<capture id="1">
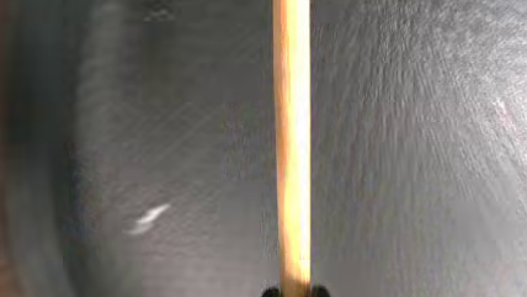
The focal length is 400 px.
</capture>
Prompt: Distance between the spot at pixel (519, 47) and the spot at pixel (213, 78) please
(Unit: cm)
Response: 9.4 centimeters

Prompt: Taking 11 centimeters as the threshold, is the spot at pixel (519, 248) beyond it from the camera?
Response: Yes

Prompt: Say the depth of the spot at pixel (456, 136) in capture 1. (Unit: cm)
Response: 12.9 centimeters

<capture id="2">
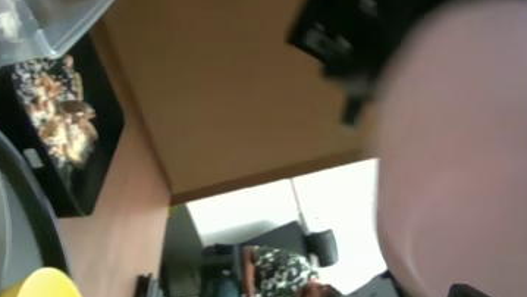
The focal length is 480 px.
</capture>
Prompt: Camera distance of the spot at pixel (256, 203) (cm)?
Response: 353.1 centimeters

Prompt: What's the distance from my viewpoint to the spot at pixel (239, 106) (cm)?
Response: 96.6 centimeters

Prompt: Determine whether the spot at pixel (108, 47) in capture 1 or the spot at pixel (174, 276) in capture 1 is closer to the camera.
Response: The spot at pixel (108, 47) in capture 1

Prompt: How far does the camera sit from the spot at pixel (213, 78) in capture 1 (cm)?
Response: 12.2 centimeters

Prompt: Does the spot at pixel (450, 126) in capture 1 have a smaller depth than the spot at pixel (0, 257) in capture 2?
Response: Yes

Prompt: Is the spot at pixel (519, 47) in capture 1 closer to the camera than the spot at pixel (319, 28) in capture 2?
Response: Yes

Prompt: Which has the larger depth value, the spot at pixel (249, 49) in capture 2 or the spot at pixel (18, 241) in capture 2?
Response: The spot at pixel (249, 49) in capture 2

